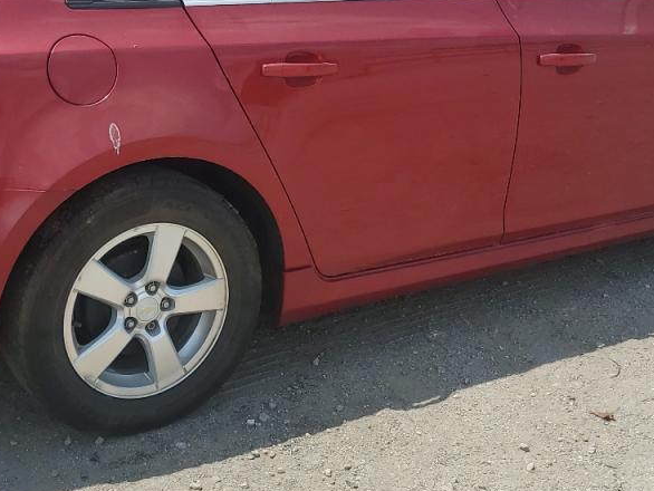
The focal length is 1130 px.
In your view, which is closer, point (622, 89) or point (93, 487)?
point (93, 487)

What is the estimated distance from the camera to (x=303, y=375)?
11.9 ft

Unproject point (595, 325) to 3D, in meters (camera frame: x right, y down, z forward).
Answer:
(0.93, 0.27, 4.07)

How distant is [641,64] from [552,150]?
1.56 ft

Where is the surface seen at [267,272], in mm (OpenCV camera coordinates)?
(-182, 81, 3446)

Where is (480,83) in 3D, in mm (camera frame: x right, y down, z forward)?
(480, -510, 3561)

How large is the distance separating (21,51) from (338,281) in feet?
4.06

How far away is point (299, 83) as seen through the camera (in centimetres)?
319

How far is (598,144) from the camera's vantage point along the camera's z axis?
3.95m

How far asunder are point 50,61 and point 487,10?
4.82 ft

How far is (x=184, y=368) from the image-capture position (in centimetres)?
324

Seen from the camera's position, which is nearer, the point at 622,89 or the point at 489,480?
the point at 489,480

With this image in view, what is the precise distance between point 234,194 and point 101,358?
0.60m

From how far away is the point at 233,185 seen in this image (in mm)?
3217

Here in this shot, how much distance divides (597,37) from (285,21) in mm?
1207

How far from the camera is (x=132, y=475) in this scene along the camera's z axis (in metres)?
3.06

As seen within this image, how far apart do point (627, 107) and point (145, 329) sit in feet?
6.22

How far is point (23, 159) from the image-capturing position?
9.05 feet

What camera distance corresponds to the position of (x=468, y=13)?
11.6 feet

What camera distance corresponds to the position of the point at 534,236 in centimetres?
395

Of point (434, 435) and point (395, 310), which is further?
point (395, 310)
